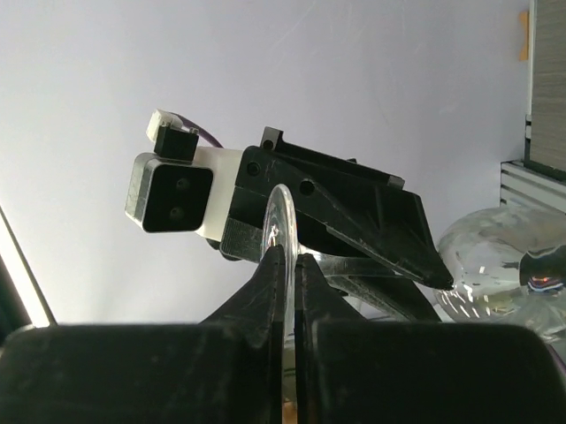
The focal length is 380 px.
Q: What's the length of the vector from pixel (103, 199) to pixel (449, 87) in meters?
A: Straight line: 0.644 m.
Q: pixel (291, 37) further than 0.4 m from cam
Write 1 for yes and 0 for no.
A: 1
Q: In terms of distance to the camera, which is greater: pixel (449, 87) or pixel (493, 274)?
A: pixel (449, 87)
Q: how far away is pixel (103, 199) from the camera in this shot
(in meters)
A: 0.692 m, roughly.
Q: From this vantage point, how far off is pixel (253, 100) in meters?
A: Approximately 0.652 m.
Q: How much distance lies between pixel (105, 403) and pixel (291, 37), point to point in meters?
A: Around 0.664 m, point to point.
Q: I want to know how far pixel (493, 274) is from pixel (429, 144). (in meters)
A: That's roughly 0.567 m.
